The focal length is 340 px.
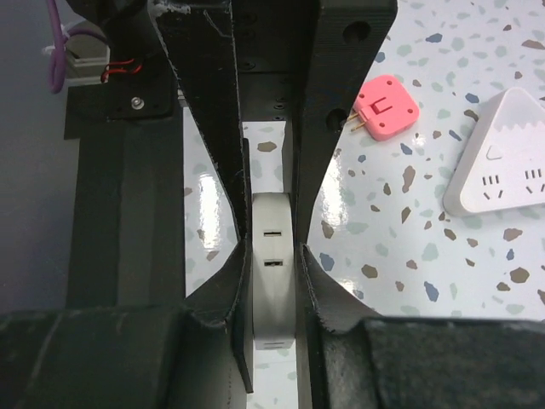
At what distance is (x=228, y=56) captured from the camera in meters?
0.097

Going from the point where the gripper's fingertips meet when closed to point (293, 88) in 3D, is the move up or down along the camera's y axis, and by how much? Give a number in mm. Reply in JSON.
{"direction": "up", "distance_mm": 67}

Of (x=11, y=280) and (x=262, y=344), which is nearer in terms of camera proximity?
(x=262, y=344)

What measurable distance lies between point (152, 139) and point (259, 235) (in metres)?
0.274

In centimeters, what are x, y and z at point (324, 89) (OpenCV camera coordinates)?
(1.5, -4.0, 11.1)

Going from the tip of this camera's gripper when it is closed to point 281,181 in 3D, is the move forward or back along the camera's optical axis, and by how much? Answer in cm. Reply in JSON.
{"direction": "forward", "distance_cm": 19.8}

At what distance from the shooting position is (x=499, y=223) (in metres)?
0.333

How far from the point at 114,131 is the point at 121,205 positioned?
86 mm

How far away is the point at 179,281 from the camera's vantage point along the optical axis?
31.6cm

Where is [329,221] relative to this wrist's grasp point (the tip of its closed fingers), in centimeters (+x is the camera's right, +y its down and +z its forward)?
(5.1, -0.6, 18.6)

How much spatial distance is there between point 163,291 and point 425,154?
0.981 ft

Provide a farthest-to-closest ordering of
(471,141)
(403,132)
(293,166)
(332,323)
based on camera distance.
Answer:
(403,132)
(471,141)
(293,166)
(332,323)

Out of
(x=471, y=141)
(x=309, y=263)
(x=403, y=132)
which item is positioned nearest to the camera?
(x=309, y=263)

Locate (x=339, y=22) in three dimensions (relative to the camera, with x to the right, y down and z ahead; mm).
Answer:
(17, -51, 91)

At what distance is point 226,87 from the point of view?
0.347ft

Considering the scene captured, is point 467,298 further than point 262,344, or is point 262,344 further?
point 467,298

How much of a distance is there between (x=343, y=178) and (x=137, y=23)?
259 millimetres

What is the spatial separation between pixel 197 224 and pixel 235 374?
0.273 metres

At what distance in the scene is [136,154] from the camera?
352 mm

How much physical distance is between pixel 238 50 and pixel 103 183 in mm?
284

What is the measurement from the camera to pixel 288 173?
15.8 cm

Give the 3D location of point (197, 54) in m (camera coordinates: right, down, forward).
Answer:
(-0.023, -0.044, 0.095)

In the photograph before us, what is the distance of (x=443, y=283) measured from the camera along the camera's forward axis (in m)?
0.318

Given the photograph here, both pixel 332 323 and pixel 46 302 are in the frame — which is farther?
pixel 46 302

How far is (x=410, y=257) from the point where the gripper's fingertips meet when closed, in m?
0.219

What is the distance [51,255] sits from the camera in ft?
1.056

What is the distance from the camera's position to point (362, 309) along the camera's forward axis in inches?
3.05
